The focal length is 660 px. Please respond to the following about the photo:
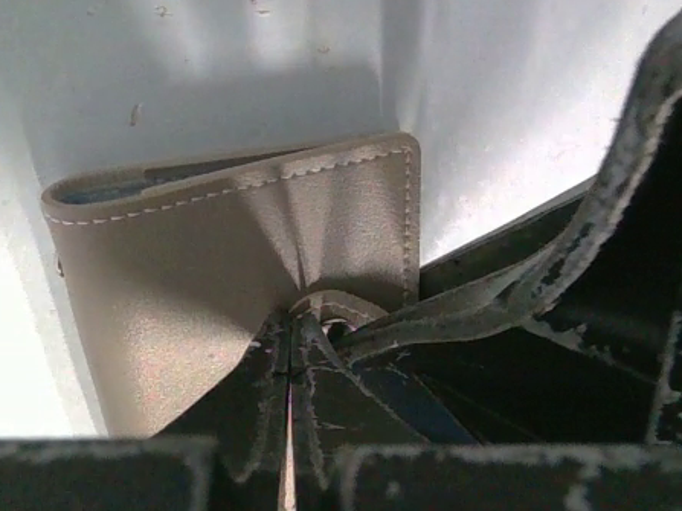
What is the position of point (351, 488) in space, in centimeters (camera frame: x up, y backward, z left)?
(-1.2, -3.4, 0.0)

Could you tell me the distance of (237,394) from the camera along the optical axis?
0.097 metres

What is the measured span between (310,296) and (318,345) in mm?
26

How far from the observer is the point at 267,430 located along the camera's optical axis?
0.274 feet

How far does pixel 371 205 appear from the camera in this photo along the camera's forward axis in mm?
145

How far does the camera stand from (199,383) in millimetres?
150

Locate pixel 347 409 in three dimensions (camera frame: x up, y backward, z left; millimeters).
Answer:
(-21, -92, -1)

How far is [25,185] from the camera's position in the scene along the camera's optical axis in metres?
0.124

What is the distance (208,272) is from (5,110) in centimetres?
5.0

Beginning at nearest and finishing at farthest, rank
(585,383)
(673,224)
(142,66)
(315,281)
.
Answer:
(673,224) < (585,383) < (142,66) < (315,281)

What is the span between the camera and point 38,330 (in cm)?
14.2

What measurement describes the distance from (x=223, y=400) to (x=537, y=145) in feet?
0.357

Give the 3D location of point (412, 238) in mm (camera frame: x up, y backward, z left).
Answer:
(4, -154, -16)

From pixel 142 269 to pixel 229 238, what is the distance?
0.061 ft

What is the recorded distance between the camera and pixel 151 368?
14.3 centimetres

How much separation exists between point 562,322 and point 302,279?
0.244 feet

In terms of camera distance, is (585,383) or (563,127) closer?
(585,383)

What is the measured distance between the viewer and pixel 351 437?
8.2 cm

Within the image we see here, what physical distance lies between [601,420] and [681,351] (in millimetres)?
37

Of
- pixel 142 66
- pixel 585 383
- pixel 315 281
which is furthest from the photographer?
pixel 315 281

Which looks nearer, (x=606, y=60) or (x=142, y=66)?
(x=142, y=66)

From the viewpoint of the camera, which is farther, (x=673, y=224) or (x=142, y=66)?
(x=142, y=66)

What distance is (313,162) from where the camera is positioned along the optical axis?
136 millimetres
